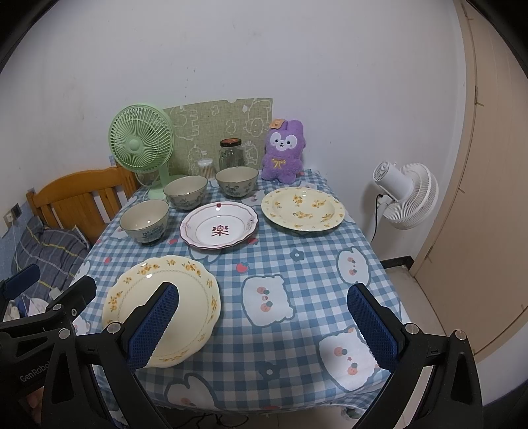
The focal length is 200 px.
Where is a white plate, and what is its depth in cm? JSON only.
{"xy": [222, 224], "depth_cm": 48.2}
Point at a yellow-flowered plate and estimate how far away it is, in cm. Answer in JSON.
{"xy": [299, 209], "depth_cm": 53.1}
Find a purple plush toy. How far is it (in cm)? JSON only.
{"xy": [284, 143], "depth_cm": 62.1}
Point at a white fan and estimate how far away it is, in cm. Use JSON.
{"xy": [411, 188], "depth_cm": 61.7}
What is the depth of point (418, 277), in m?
1.104
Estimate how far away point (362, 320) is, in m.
0.086
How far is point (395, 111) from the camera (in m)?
0.623
